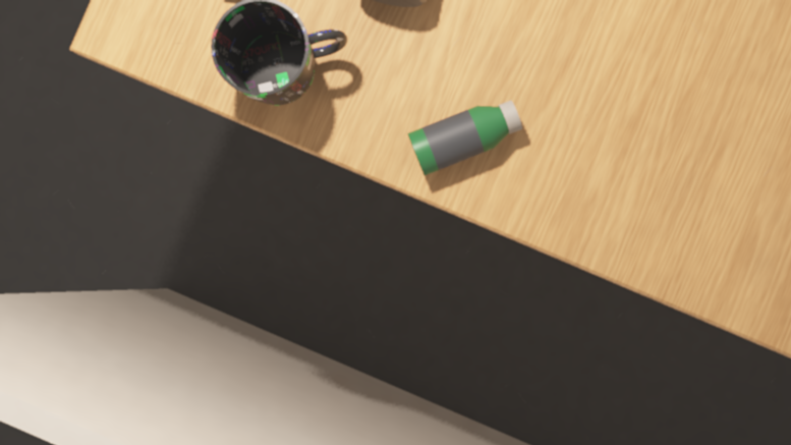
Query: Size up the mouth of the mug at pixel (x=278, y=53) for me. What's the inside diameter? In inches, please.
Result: 3.3 inches
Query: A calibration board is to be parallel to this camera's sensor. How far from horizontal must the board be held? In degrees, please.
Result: 4°
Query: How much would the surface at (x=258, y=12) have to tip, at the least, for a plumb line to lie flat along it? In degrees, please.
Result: 3°
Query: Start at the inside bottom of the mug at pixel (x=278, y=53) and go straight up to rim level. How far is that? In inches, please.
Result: 3.9 inches
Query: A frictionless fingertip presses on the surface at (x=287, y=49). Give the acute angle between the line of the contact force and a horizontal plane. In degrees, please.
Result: 90°
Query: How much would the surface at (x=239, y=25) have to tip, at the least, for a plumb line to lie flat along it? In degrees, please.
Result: 4°
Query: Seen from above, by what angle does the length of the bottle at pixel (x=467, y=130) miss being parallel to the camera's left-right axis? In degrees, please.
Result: 22°
